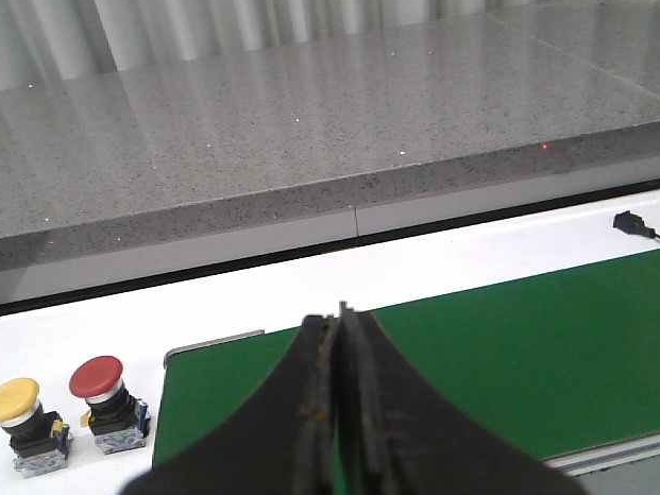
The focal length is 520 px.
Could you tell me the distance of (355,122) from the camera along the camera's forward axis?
2.201ft

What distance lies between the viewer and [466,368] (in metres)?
0.361

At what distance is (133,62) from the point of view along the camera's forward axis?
102.3 centimetres

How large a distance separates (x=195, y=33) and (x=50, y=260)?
611 mm

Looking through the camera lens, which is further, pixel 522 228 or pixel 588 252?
pixel 522 228

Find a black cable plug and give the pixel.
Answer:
[629, 222]

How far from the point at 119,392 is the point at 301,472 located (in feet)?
1.266

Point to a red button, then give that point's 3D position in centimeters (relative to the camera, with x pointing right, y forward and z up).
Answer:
[100, 380], at (-16.9, 39.2, -9.8)

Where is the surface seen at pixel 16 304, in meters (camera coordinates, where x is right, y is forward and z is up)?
(-0.356, 0.603, -0.064)

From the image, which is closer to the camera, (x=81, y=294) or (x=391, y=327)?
(x=391, y=327)

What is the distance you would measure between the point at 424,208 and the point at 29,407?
0.423m

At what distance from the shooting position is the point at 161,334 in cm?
53.5

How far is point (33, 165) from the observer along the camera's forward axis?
691 millimetres

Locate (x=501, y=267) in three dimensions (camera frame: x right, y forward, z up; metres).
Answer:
(0.179, 0.547, -0.020)

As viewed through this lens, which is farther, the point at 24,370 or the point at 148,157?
the point at 148,157

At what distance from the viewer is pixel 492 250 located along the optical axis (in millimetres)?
572

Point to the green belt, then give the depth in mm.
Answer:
(504, 345), 371 mm

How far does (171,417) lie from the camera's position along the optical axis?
365 mm

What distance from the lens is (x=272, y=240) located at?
0.601 m

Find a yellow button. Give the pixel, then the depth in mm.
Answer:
(15, 403), 385 mm

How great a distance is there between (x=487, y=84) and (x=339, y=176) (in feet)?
0.995
